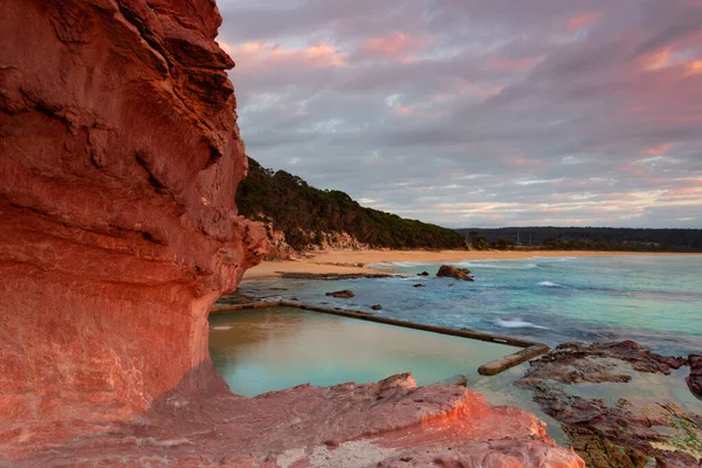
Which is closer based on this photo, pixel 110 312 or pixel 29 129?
pixel 29 129

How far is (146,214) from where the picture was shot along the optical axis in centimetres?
416

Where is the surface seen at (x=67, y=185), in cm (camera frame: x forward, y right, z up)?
(344, -221, 38)

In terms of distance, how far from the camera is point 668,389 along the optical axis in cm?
933

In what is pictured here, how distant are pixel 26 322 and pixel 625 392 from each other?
10.0 meters

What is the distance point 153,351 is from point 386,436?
8.68 ft

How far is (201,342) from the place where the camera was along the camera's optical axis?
5.95 m

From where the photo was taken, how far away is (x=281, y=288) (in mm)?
24688

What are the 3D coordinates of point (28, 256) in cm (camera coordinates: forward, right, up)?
(346, -252, -18)

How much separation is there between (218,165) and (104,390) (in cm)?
338

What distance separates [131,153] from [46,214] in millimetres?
854

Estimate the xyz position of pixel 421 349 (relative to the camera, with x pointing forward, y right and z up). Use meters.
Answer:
(12.02, 1.93, -3.14)

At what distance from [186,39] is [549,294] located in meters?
31.1

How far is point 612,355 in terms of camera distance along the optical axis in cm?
1172

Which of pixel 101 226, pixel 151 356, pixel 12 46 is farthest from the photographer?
pixel 151 356

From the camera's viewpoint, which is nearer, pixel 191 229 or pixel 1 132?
pixel 1 132

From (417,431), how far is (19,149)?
3.70 metres

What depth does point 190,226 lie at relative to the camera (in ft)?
16.6

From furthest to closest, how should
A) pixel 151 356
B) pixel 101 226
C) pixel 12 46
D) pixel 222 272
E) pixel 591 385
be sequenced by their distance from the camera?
1. pixel 591 385
2. pixel 222 272
3. pixel 151 356
4. pixel 101 226
5. pixel 12 46

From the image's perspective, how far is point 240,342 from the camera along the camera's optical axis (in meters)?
12.2

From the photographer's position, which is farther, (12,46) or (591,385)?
(591,385)

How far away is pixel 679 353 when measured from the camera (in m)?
13.9

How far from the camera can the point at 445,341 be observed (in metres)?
13.0
